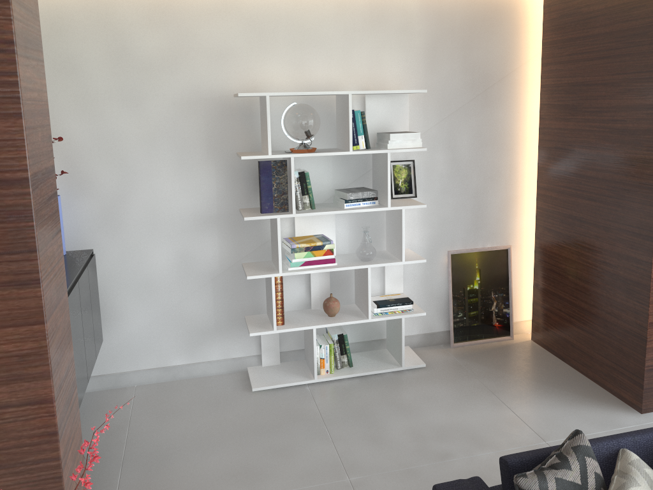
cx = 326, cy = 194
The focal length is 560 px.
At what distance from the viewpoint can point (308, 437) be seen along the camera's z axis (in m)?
2.99

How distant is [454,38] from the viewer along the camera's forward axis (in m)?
3.77

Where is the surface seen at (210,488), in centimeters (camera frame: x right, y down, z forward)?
(-54, 136, 261)

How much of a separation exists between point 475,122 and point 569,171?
0.70 metres

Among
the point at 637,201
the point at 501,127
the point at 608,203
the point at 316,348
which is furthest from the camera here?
the point at 501,127

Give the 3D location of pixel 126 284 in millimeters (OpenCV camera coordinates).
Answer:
(-1240, 555, 3493)

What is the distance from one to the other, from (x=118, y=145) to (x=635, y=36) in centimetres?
297

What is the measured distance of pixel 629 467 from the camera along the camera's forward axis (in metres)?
1.77

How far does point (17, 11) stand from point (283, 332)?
11.3ft

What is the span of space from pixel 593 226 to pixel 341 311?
65.3 inches

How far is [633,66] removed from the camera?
9.98 ft

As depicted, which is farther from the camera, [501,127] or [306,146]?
[501,127]

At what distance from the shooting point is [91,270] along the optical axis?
10.6ft

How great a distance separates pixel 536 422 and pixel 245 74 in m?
2.61

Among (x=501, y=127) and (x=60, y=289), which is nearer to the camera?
(x=60, y=289)

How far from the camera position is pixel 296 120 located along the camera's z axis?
3.30 m

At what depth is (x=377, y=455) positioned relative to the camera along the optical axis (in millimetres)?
2824

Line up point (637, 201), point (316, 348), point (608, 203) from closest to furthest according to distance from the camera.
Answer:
point (637, 201) < point (608, 203) < point (316, 348)

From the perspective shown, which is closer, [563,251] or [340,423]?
[340,423]

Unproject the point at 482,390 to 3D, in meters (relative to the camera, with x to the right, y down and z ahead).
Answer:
(0.95, 1.19, 3.43)

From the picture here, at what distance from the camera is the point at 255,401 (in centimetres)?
337

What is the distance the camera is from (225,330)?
145 inches

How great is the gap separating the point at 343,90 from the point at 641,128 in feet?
5.67
